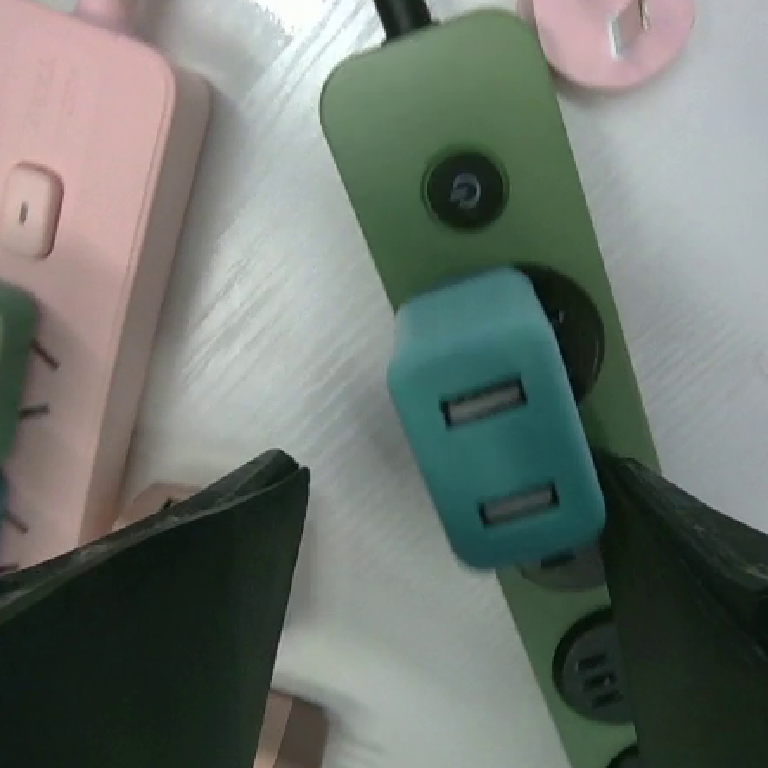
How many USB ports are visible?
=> There are two USB ports visible.
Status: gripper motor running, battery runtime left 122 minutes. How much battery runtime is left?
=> There are 122 minutes of battery runtime left.
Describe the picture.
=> A teal USB plug sits over a green power strip between two dark gripper fingers, with pink electrical items nearby on a pale surface.
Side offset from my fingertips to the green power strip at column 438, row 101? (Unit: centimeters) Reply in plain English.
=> 0.2 centimetres left to line up with the green power strip at column 438, row 101.
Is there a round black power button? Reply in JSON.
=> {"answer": "yes"}
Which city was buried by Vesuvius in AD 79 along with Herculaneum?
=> Pompeii was buried by the eruption of Vesuvius in AD 79.
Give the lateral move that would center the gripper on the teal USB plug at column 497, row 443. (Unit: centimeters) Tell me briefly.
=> Looks like 0.8 centimetres right.
